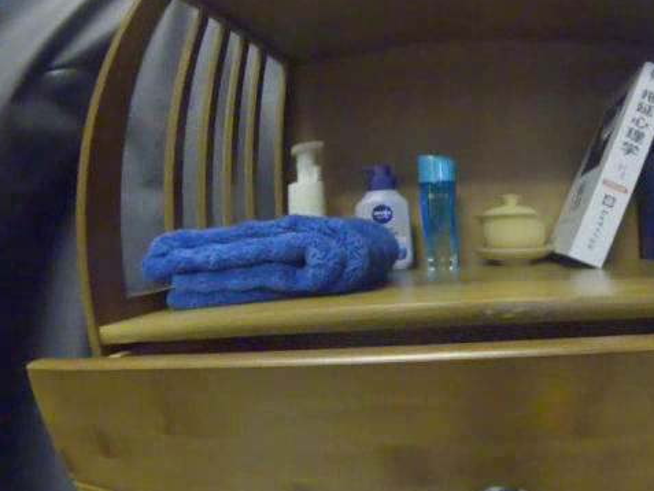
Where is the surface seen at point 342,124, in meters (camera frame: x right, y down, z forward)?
(0.008, -0.195, 0.618)

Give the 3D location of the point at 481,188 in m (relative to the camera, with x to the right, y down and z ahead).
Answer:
(0.192, -0.089, 0.555)

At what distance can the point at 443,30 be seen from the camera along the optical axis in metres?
0.55

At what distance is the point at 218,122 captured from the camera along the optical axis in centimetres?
48.1

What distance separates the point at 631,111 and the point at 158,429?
0.46 metres

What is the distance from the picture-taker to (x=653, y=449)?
118 millimetres

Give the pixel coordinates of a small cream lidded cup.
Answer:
(512,226)

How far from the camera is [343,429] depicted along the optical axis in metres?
0.16

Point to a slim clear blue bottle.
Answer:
(435,210)

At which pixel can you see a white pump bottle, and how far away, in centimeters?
[306,178], 55.5 centimeters

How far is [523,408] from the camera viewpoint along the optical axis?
137mm

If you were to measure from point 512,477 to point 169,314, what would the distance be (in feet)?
0.91

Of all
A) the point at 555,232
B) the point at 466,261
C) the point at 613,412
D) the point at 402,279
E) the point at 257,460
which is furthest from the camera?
the point at 466,261

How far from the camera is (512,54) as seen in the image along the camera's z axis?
1.792ft

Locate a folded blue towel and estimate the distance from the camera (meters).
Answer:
(266, 259), 0.310 meters

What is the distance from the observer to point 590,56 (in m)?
0.51

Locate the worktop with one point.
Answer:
(495,303)

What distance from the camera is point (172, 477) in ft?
0.65

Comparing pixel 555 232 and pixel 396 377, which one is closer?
pixel 396 377

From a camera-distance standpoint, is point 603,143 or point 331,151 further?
point 331,151

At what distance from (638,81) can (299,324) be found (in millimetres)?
390

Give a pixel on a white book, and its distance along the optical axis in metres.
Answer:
(616, 166), 0.341 metres

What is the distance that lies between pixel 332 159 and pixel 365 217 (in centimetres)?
14.3
